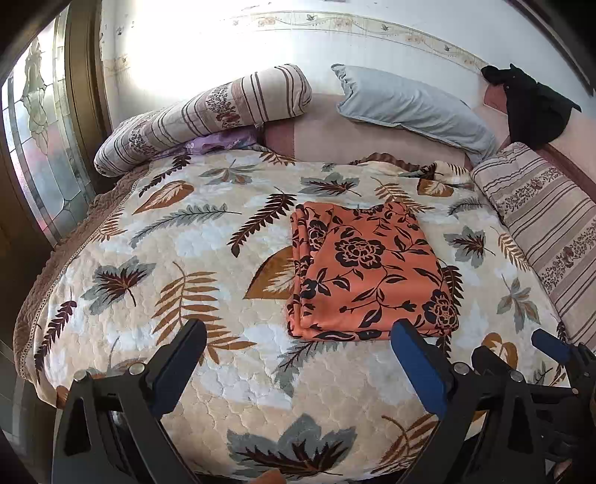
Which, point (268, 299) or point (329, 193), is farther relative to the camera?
point (329, 193)

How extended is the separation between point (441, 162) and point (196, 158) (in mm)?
780

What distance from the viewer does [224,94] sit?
0.448m

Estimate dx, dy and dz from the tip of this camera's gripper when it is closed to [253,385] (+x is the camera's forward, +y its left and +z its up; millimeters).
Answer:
(99, 51, -114)

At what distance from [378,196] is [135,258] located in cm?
56.0

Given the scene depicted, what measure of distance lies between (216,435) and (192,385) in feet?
0.224

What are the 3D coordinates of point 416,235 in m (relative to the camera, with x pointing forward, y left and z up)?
(0.376, -0.216, 0.039)

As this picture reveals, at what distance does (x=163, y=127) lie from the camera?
1.577 feet

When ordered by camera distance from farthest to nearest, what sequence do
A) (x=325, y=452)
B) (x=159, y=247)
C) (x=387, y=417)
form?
(x=159, y=247)
(x=387, y=417)
(x=325, y=452)

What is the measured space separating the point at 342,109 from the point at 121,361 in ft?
2.412

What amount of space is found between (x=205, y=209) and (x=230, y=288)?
228 mm

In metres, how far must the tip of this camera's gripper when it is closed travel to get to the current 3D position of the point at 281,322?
0.172

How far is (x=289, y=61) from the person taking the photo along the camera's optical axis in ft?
2.185

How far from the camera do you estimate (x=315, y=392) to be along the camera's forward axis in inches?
8.93

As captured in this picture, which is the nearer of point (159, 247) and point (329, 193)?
point (159, 247)

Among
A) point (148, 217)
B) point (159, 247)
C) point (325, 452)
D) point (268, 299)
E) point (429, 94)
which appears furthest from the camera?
point (429, 94)

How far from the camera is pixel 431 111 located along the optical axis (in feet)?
1.621

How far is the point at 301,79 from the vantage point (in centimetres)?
45.9

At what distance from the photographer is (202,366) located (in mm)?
240

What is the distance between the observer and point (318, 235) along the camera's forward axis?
1.142ft

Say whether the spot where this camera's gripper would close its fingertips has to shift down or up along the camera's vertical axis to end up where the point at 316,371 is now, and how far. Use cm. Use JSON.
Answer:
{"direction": "down", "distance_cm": 10.0}

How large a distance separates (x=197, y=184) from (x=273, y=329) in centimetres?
44.0

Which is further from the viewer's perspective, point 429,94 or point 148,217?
point 429,94

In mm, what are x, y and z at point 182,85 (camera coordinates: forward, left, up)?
(722, 519, 772)

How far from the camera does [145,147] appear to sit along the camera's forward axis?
1.729 ft

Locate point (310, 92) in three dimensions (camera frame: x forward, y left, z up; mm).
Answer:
(493, -34, 434)

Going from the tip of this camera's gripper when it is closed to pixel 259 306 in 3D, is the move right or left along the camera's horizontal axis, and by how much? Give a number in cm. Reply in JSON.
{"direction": "left", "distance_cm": 5.2}
